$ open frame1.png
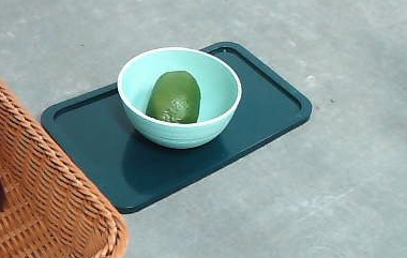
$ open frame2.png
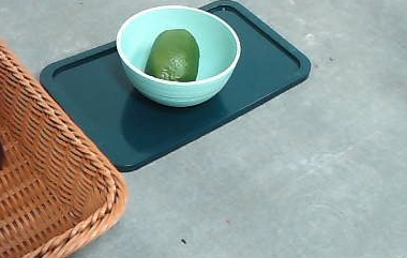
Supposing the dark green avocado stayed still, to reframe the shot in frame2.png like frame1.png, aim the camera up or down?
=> Up.
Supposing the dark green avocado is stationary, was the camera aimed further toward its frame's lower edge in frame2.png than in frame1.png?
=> Yes.
